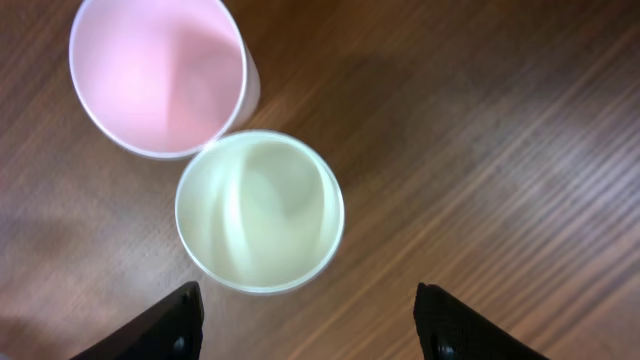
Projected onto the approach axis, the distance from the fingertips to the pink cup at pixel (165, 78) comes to 13.7 cm.
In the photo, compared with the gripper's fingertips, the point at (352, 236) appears higher.
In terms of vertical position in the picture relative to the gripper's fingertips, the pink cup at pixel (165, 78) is further up.
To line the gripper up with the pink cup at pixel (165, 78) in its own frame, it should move 9.6 cm left and 4.4 cm up.
